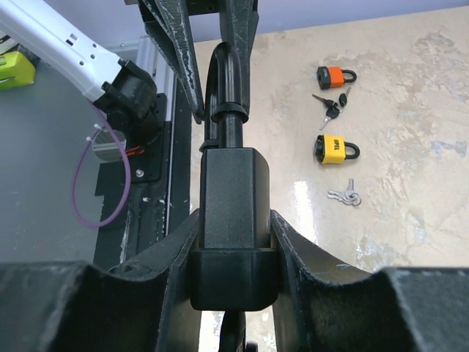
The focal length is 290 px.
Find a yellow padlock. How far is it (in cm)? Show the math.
Position in the image: (330, 147)
Endpoints: (315, 149), (359, 149)
Apparent size = 359 - 315 = 44 px
Real size ≈ 7.5 cm
Depth = focal length * real size / apparent size = 290 * 7.5 / 44 = 49.4 cm
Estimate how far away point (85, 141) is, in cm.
55.8
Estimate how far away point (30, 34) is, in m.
0.346
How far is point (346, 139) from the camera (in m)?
0.502
